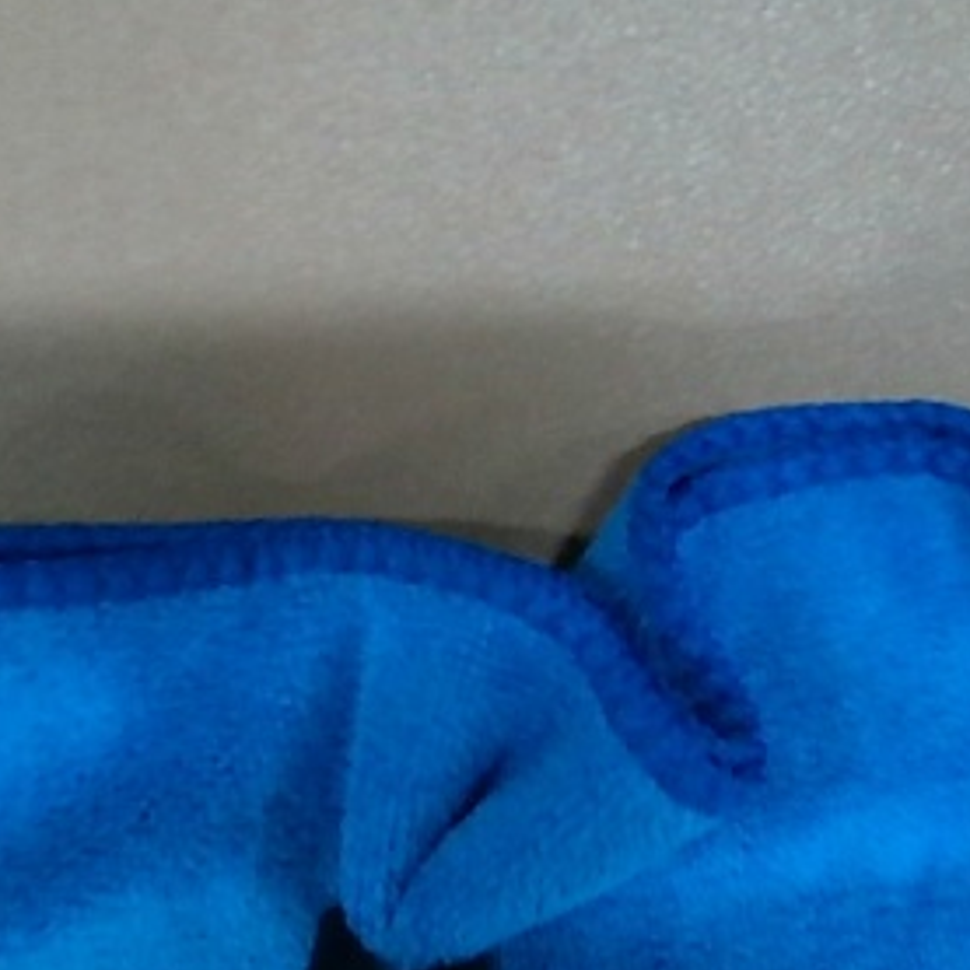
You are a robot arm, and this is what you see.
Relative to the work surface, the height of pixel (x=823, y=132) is 0 centimeters.
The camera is 15 centimeters above the work surface.
